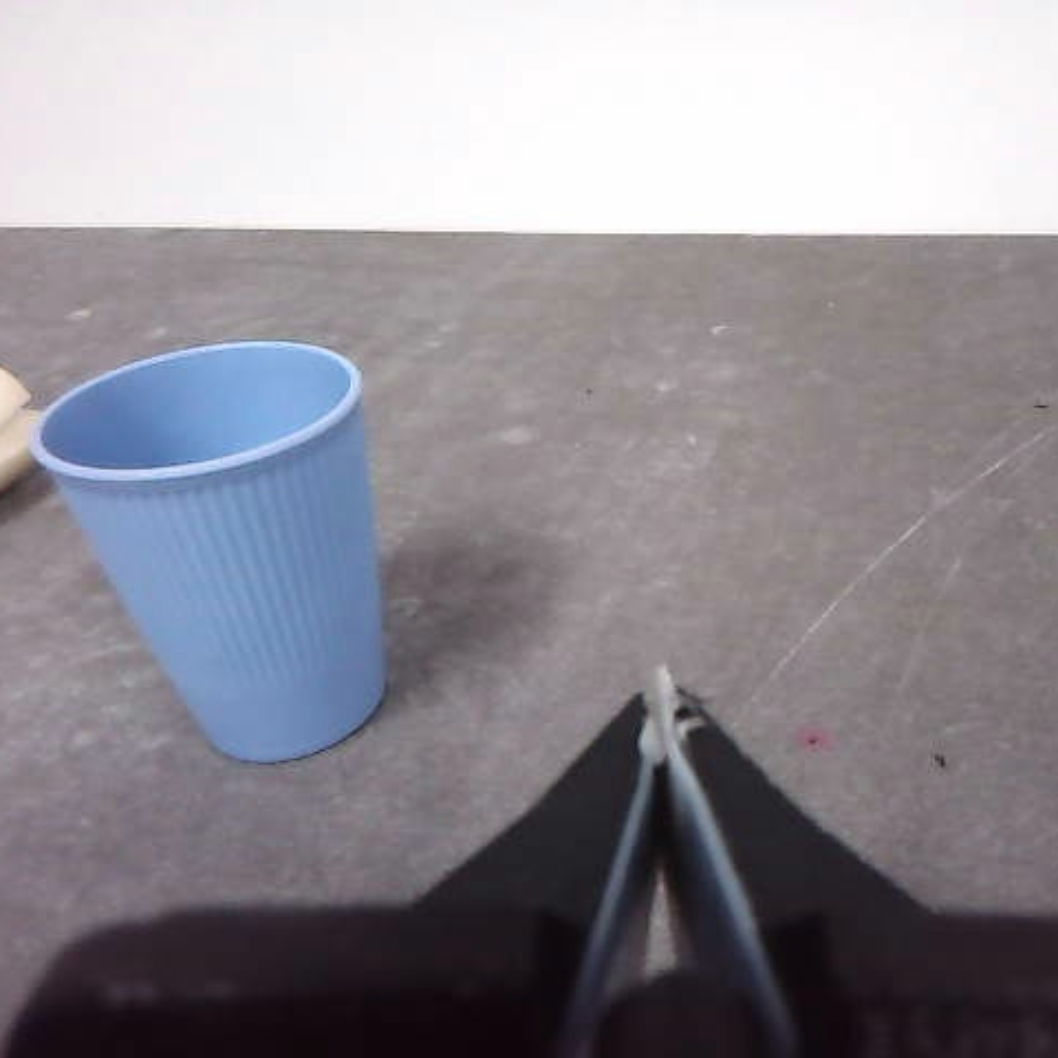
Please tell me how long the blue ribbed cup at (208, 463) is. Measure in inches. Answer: approximately 4.9 in
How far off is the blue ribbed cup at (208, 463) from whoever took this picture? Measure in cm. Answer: approximately 23.8 cm
